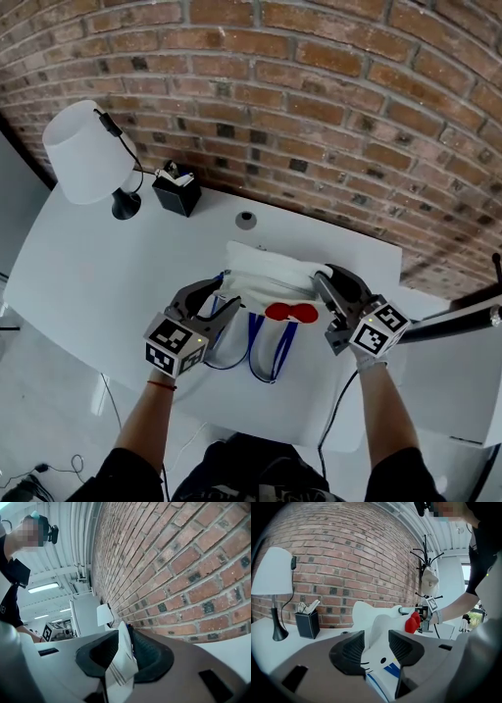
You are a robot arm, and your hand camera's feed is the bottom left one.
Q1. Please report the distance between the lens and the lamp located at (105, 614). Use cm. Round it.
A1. 60

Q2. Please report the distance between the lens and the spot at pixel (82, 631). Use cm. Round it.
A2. 106

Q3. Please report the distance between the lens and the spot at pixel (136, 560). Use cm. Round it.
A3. 35

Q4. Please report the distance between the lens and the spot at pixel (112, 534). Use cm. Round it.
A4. 48

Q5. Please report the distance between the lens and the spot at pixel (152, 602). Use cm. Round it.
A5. 35

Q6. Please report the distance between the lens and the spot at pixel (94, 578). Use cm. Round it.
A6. 176

